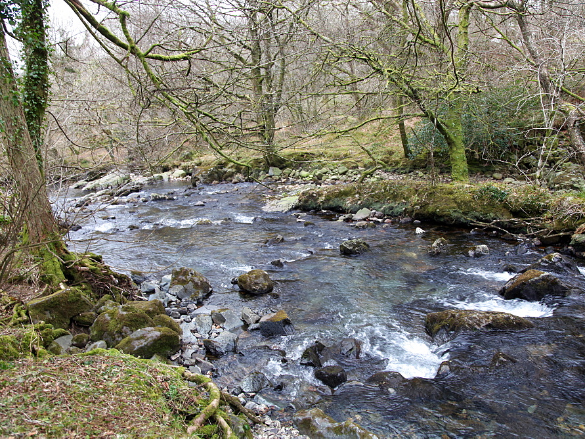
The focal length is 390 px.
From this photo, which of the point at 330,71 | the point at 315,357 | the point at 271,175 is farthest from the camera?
the point at 271,175

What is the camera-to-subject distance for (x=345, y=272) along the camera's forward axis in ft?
25.7

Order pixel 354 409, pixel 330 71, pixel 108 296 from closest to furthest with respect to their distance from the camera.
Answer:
pixel 354 409 < pixel 108 296 < pixel 330 71

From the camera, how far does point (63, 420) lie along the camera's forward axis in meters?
2.49

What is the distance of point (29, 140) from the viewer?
5222 millimetres

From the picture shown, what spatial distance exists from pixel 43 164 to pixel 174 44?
2594 mm

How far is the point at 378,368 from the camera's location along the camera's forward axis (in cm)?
472

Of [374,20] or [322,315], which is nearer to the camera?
[322,315]

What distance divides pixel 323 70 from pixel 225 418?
26.8 ft

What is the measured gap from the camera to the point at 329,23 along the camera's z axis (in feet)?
32.8

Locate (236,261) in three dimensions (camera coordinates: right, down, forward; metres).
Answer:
(-1.26, 0.95, 8.82)

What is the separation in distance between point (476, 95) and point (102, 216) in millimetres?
12881

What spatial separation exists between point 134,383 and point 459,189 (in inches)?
374

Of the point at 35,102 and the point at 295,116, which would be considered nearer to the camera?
the point at 35,102

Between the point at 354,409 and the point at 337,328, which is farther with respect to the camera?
the point at 337,328

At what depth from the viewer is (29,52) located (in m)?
5.49

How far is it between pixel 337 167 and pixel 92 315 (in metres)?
13.9

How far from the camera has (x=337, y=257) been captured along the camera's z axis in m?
8.68

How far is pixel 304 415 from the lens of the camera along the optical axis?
3.74m

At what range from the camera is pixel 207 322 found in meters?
5.84

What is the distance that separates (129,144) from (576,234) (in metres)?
8.32

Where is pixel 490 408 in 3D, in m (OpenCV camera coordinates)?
(1.98, 1.89, 3.86)

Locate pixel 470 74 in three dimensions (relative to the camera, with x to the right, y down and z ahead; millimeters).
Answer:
(4388, -3566, 9520)
